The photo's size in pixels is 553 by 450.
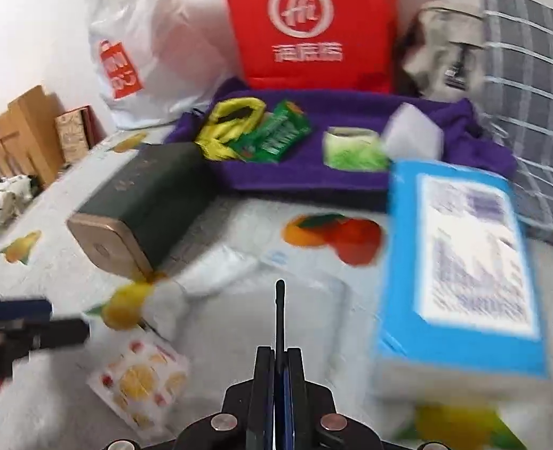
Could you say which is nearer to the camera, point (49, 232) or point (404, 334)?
point (404, 334)

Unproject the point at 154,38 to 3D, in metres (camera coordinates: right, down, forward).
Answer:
(-0.171, -0.274, 0.393)

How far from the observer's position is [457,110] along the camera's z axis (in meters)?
0.316

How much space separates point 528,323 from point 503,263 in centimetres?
3.7

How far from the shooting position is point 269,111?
0.450m

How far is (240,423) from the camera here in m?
0.071

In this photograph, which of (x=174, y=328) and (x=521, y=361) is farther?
(x=174, y=328)

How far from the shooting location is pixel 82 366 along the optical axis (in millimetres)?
198

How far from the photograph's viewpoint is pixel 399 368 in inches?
4.99

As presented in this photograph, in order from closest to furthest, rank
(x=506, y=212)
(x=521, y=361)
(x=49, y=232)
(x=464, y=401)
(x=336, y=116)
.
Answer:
1. (x=521, y=361)
2. (x=464, y=401)
3. (x=506, y=212)
4. (x=49, y=232)
5. (x=336, y=116)

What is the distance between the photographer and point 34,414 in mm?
167

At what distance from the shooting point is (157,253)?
0.253 m

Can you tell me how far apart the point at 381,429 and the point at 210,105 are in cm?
44.7

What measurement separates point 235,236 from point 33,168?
108.6cm

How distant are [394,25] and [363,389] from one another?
0.440m

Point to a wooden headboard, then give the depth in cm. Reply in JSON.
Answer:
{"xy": [20, 134], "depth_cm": 80.2}

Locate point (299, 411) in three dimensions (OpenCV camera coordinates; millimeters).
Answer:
(6, 48, 75)

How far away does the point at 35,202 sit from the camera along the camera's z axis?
16.94 inches
